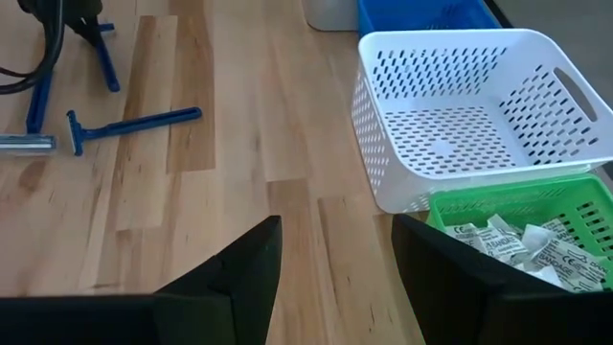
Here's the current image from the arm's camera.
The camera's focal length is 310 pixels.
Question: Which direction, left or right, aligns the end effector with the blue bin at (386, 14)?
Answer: Right!

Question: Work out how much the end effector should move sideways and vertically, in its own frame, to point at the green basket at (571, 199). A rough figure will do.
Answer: Go 21 cm right and 6 cm down.

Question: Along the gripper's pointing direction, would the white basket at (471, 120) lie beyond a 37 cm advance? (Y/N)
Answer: N

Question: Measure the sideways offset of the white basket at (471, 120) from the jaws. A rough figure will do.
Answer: 17 cm right, approximately.

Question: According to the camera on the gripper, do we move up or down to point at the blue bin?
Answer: That's a move up.

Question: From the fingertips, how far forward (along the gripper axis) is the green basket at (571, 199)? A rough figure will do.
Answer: Around 14 cm to go.

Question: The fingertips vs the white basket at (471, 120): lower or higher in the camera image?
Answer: In the camera image, the fingertips appear lower than the white basket at (471, 120).

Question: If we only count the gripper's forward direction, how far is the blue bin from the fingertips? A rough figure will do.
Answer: The blue bin: 32 cm.

